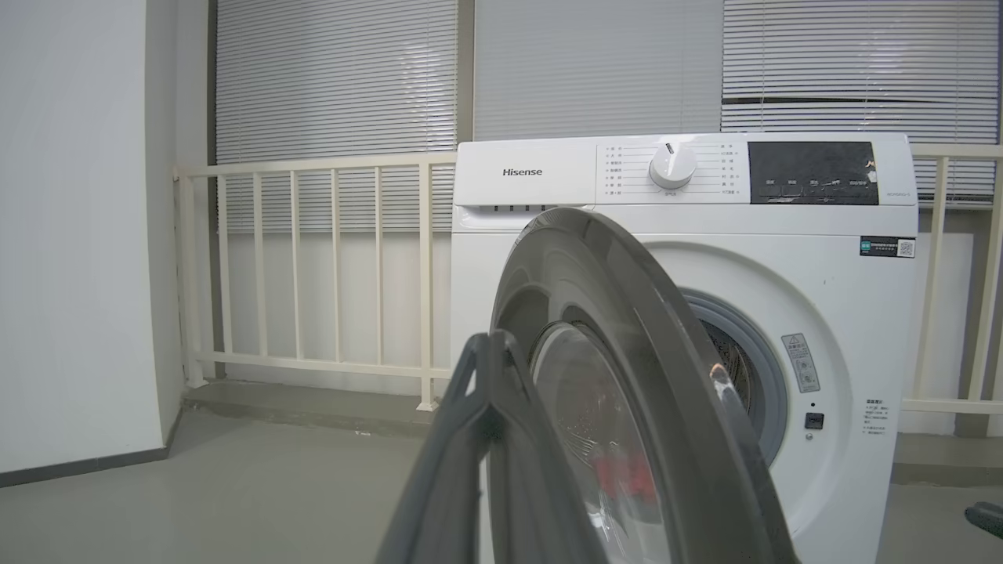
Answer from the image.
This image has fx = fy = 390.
33 mm of clearance, enough for the control knob at pixel <674, 161>? Write 1 for yes and 0 for no. Answer: 0
